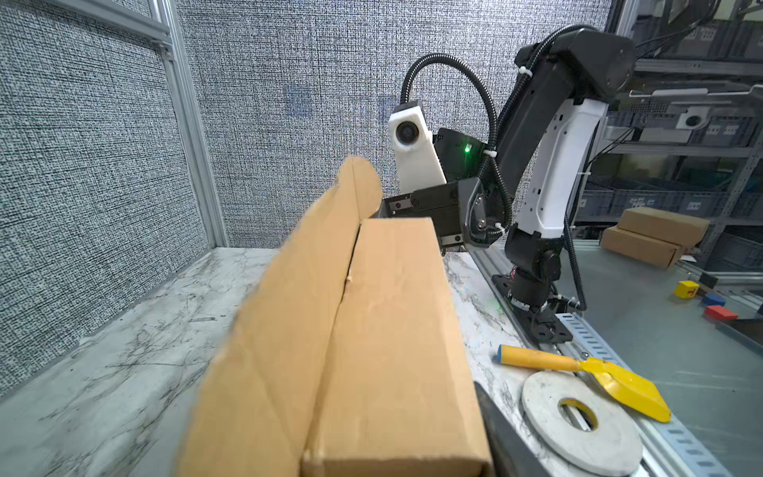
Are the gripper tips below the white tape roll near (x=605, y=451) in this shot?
No

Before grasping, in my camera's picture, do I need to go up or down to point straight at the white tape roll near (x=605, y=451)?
Down

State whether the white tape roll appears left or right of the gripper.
Right

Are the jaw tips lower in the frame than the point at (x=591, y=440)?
No

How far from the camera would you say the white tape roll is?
28.4 centimetres

